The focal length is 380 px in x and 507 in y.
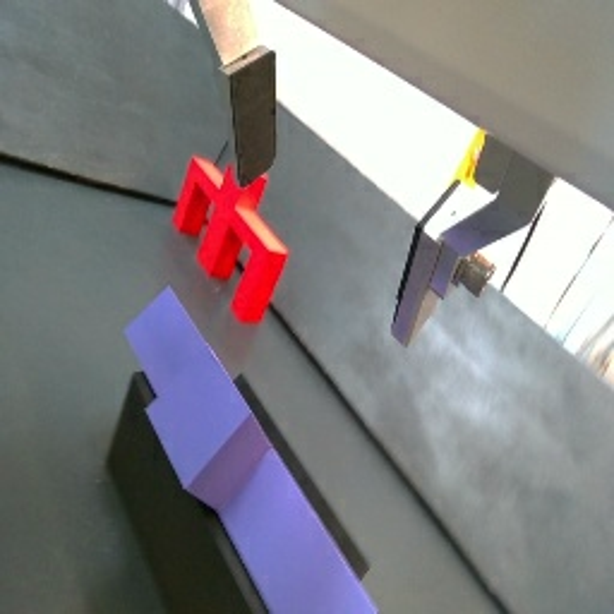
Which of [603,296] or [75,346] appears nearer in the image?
[75,346]

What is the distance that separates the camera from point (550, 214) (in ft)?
1.517

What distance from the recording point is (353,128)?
632 millimetres

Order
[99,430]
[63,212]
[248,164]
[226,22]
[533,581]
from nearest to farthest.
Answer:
[226,22], [248,164], [99,430], [533,581], [63,212]

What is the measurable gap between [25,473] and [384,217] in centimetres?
41.0

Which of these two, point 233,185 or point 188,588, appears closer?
point 188,588

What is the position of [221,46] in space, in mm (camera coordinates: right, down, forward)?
(-27, -69, 131)

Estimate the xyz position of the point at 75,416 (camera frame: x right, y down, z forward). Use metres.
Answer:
(-0.128, 0.046, 0.212)

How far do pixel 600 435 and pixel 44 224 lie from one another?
515mm

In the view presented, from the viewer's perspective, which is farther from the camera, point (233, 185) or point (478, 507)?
point (233, 185)

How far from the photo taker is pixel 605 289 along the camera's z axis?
1.373ft

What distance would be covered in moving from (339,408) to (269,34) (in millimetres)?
612

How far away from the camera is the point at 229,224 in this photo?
397 mm

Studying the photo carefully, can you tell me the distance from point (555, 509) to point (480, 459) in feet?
0.208

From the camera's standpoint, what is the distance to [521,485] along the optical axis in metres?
0.329

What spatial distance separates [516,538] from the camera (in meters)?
0.312

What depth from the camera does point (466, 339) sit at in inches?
15.53

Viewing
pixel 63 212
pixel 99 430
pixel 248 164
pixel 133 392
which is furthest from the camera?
pixel 63 212

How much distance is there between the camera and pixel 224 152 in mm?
566

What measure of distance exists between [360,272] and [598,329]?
274 millimetres

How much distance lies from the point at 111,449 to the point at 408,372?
0.924ft

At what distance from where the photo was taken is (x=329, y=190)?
0.508 m

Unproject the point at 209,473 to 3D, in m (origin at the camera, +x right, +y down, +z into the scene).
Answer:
(-0.033, 0.045, 0.137)
